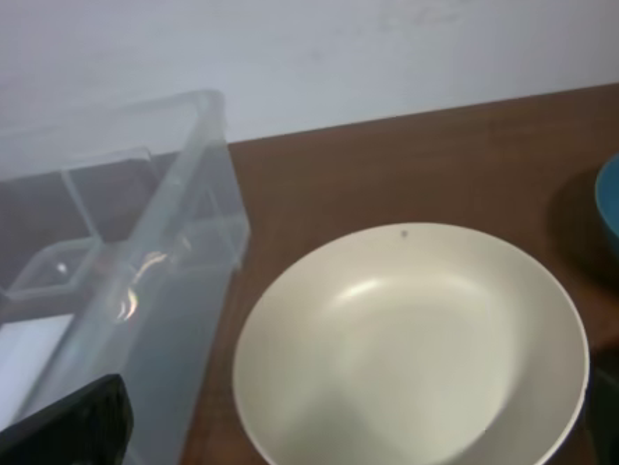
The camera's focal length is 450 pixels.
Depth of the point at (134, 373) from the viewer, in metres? About 0.235 metres
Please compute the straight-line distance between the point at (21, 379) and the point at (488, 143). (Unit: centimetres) About 49.2 centimetres
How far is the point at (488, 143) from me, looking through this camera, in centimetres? About 49.0 centimetres
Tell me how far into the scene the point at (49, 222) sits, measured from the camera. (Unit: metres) About 0.513 metres
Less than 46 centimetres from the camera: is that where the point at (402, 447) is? Yes
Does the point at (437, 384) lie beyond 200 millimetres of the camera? Yes
